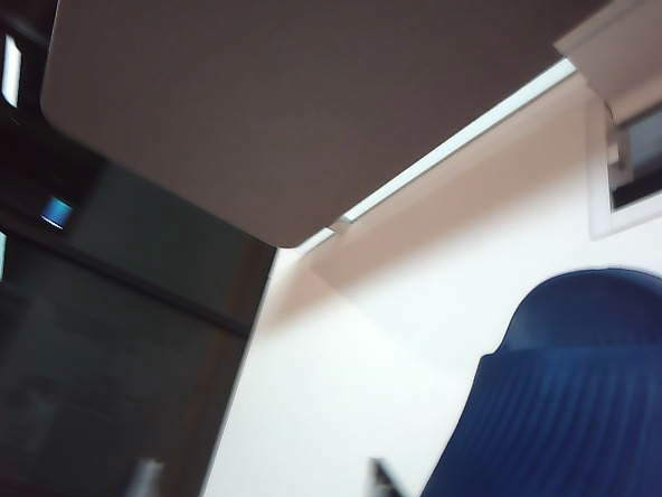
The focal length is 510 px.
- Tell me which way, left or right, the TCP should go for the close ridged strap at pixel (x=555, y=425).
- Right
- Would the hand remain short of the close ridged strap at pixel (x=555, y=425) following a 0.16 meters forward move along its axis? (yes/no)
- No
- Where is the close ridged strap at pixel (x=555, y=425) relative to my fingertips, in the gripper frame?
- Right 0.093 meters, down 0.059 meters and forward 0.063 meters
